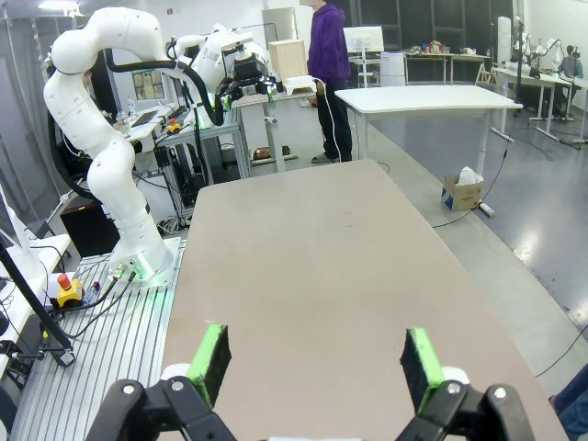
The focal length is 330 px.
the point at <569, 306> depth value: 143 cm.
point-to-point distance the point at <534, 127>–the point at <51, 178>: 679 cm.
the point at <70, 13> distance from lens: 327 cm.
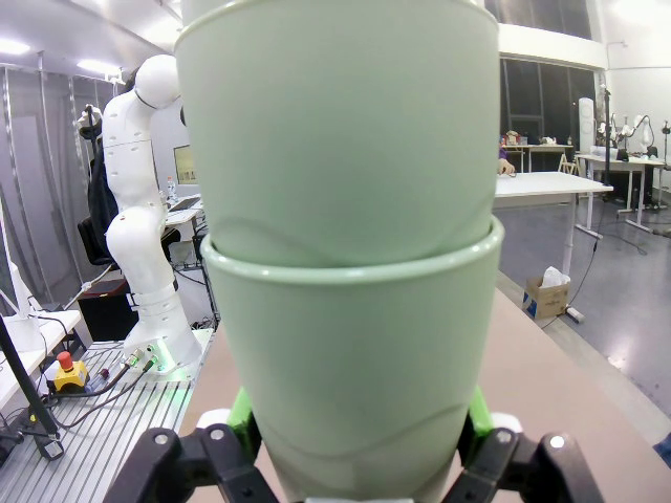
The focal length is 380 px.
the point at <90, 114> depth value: 184 cm.
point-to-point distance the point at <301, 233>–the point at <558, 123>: 711 cm.
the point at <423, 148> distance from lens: 6 cm.
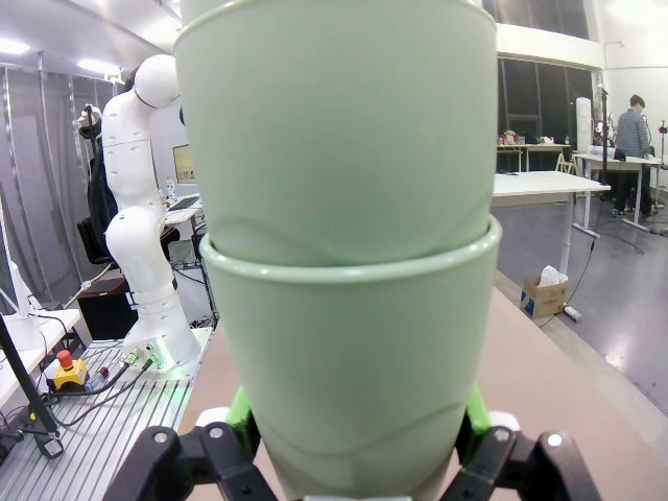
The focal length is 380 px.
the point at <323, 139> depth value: 6 cm.
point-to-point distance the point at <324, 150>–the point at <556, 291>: 250 cm.
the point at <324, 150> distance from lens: 6 cm.
